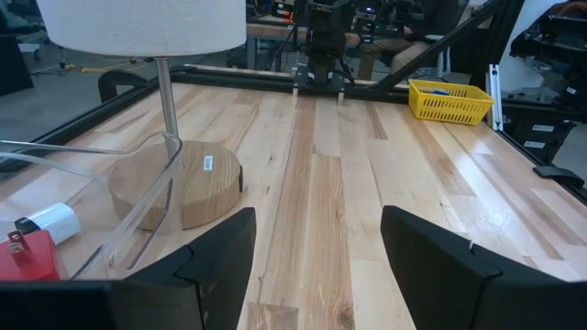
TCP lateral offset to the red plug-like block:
Left 17.8 cm.
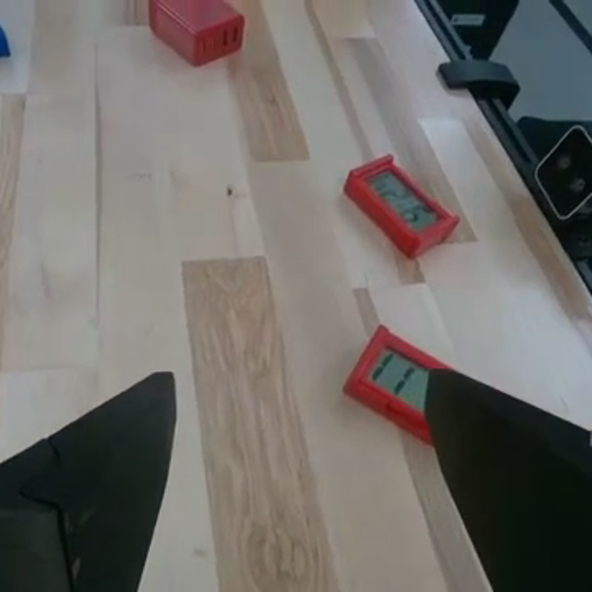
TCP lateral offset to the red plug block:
Left 4.6 cm.
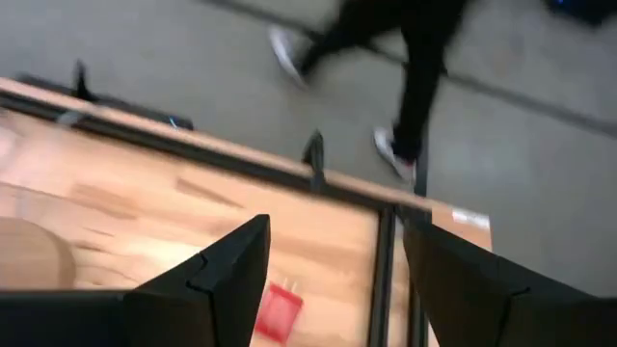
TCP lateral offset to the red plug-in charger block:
Left 4.4 cm.
